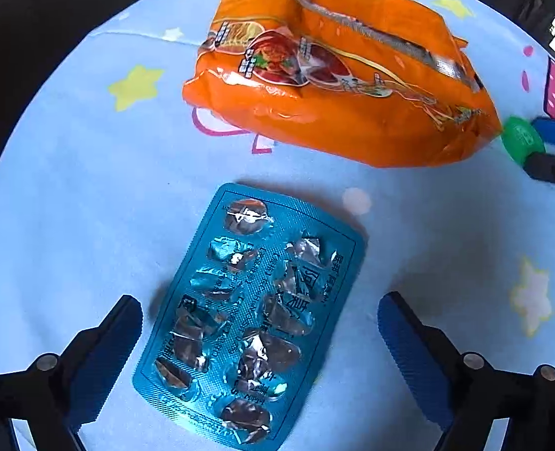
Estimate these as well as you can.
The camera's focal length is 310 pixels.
[request] Can you tell how far the blister pack at x=252, y=321 is from the camera? Roughly is fine.
[reply] approx. 4 inches
[request] Work out how far the spot at x=346, y=262 is from the camera's viewpoint. Roughly is fine.
[reply] approx. 5 inches
[request] How far away from the viewer does the spot at x=250, y=135 sit? Roughly is fine.
[reply] approx. 6 inches
[request] From where this photo was taken, how far away is the spot at x=10, y=186? Roughly is fine.
[reply] approx. 5 inches
[request] Depth of the spot at x=99, y=159 from the viewer? Roughly is fine.
[reply] approx. 6 inches
[request] distance camera the spot at x=105, y=151
Roughly is fine.
[reply] approx. 6 inches
[request] Estimate how far the spot at x=250, y=135 lies from the blister pack at x=252, y=321 in the physical scene. Roughly is fine.
[reply] approx. 4 inches
[request] What distance separates the spot at x=254, y=140 from the camera? Roughly is fine.
[reply] approx. 6 inches
